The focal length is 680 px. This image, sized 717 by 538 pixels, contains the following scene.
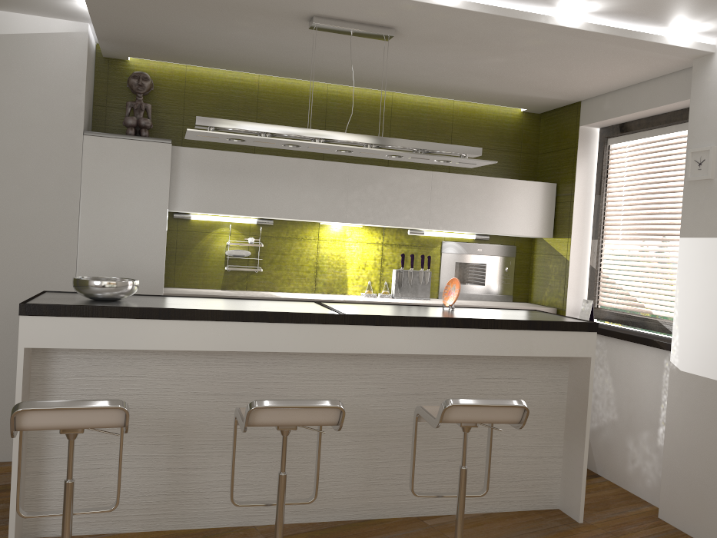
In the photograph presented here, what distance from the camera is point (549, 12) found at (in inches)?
139

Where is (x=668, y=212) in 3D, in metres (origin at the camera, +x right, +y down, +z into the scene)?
(2.04, -0.37, 4.47)

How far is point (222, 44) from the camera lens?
13.8ft

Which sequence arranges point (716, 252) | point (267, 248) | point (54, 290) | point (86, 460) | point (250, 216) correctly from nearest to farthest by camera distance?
point (86, 460), point (716, 252), point (54, 290), point (250, 216), point (267, 248)

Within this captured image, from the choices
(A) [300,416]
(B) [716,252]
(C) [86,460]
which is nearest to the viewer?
(A) [300,416]

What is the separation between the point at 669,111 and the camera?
4449 mm

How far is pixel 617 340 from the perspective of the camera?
15.1 feet

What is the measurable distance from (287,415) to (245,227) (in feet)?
8.33

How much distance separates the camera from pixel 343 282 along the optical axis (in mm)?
5271

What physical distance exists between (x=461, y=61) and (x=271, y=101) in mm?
1511

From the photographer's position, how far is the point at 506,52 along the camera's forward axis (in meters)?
4.00

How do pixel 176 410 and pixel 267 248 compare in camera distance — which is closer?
pixel 176 410

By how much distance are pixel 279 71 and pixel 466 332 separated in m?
2.40

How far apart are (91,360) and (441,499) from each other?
2.02 meters

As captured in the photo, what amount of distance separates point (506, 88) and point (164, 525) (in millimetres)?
3591

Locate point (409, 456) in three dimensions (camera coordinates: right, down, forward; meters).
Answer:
(0.28, 1.03, 3.76)

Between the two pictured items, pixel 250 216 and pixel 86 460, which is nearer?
pixel 86 460

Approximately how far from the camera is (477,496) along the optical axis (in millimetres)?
3358

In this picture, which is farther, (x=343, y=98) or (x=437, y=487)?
(x=343, y=98)

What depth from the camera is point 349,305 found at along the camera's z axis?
3933 mm

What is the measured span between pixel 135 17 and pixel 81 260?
1.53m

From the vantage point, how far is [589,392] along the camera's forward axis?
382cm

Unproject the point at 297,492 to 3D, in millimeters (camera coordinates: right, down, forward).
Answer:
(-323, 1172, 3591)
